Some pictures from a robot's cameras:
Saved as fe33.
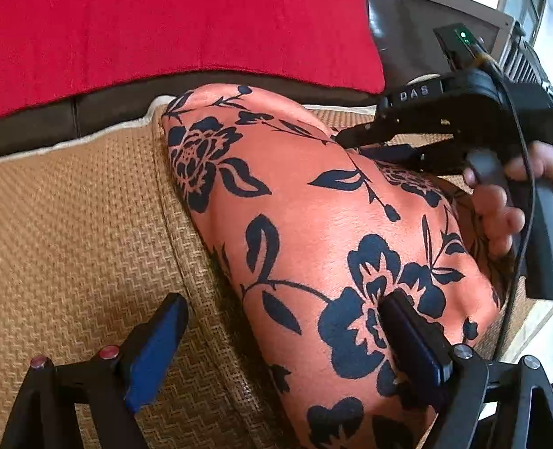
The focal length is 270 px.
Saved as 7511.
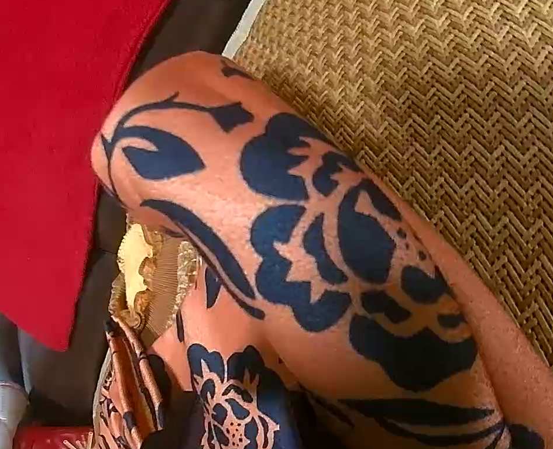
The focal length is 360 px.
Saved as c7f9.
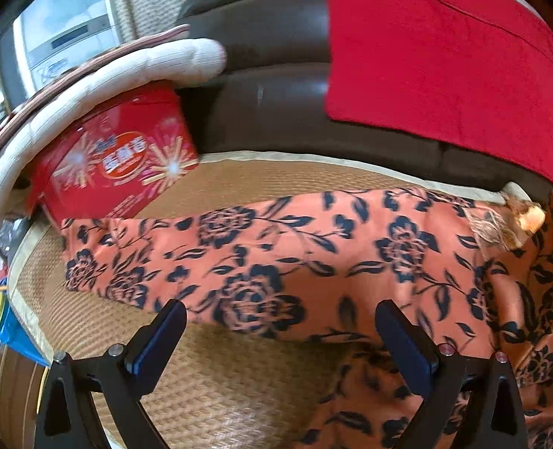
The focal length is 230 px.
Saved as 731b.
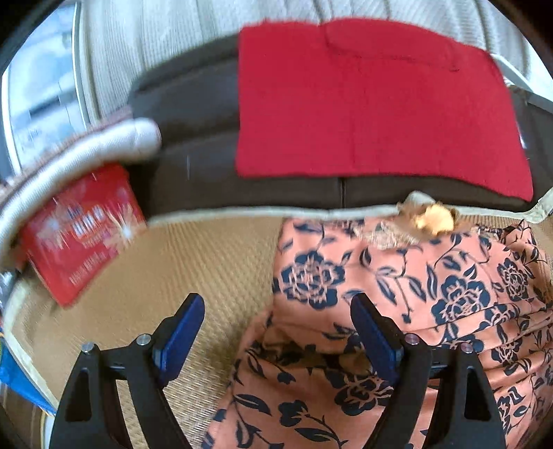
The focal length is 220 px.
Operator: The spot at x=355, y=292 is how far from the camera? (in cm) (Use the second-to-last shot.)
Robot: 16.5
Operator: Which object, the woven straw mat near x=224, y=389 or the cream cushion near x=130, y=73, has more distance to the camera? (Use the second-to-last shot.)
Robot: cream cushion
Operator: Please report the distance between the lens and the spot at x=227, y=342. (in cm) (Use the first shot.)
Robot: 13.8
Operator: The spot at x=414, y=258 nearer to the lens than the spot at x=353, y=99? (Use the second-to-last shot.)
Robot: yes
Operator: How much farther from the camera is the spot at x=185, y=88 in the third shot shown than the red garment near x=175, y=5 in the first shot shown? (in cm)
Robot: 8.0
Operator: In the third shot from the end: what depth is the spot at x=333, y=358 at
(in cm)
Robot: 8.8
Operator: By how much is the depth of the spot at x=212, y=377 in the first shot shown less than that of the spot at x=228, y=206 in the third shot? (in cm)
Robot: 16.7
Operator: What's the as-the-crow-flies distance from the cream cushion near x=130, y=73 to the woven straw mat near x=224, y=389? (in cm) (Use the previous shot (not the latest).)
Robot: 38.5
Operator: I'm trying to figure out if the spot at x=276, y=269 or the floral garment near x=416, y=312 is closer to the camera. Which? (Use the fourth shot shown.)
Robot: floral garment near x=416, y=312
